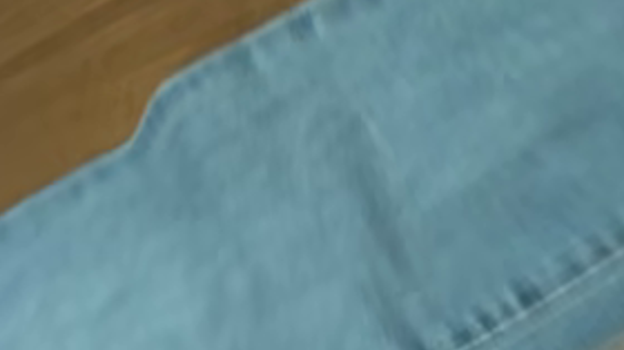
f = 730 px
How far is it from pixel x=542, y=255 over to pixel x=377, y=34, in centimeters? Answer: 9.9 cm
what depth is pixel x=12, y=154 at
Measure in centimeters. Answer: 38.7 cm
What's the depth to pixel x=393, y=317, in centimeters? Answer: 26.1 cm
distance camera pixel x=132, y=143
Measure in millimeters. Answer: 337 mm
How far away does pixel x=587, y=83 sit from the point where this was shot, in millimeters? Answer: 224 mm
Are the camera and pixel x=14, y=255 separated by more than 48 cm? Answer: no
